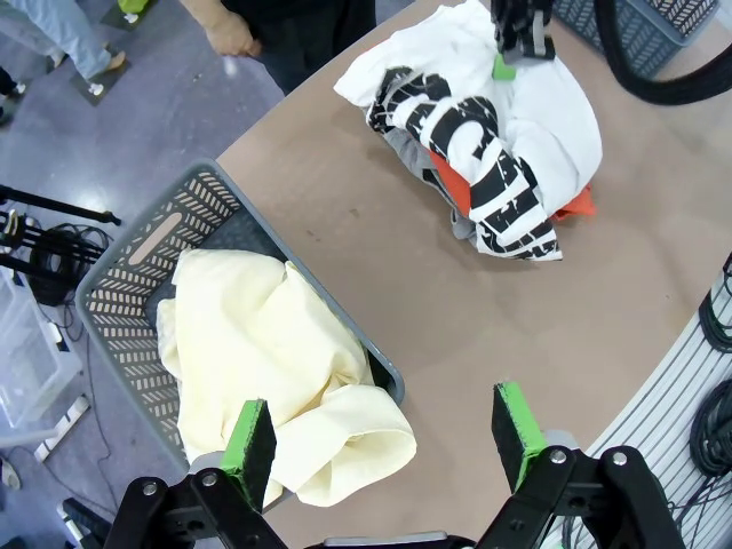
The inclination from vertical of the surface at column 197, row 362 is 69 deg.
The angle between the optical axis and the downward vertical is 9 deg.
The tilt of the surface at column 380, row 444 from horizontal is 10 deg.
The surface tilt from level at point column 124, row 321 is 88 deg.
